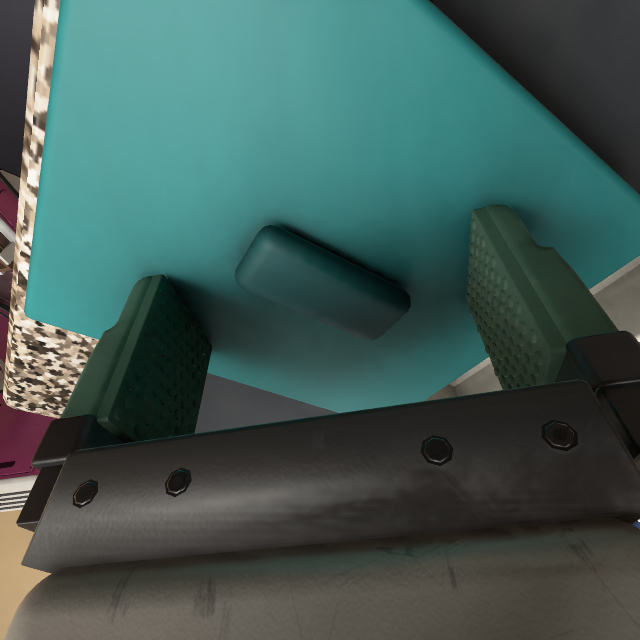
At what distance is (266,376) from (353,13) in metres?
0.127

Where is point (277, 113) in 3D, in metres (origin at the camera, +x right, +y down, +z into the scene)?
(-0.010, -0.048, 0.091)

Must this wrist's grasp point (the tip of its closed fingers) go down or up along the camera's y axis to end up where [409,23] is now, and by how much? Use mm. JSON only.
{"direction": "up", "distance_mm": 49}

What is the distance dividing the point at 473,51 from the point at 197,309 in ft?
0.352

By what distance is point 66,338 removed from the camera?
218 millimetres

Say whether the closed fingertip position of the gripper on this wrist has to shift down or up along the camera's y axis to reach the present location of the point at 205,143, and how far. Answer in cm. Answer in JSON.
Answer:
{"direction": "up", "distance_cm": 3.2}

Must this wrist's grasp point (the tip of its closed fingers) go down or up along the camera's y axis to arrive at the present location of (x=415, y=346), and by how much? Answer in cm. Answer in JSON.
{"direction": "down", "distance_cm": 2.1}

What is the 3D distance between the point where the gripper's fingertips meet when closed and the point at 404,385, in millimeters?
70

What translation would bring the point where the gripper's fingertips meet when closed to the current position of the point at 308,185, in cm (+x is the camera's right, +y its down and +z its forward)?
(-0.4, -2.5, -2.7)

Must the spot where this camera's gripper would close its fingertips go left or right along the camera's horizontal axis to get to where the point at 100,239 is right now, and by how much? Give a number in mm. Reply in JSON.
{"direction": "left", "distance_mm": 65}

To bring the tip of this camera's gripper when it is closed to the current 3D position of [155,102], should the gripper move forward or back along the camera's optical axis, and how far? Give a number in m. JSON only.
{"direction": "back", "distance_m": 0.042}

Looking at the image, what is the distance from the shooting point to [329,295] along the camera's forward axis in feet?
0.394

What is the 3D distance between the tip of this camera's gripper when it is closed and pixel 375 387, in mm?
65

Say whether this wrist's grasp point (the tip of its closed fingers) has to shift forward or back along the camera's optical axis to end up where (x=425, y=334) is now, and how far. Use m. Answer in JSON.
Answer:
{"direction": "forward", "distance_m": 0.019}

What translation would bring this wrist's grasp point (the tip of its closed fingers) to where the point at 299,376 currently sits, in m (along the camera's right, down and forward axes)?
(-0.010, 0.035, 0.037)

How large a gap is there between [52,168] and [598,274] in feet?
0.543

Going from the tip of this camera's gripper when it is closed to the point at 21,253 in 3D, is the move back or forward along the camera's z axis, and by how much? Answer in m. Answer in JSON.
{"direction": "forward", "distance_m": 0.046}

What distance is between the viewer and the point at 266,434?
69 millimetres

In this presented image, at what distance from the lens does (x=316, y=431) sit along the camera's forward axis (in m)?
0.067

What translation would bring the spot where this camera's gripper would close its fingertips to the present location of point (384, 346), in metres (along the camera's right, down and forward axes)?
(0.025, 0.021, 0.024)
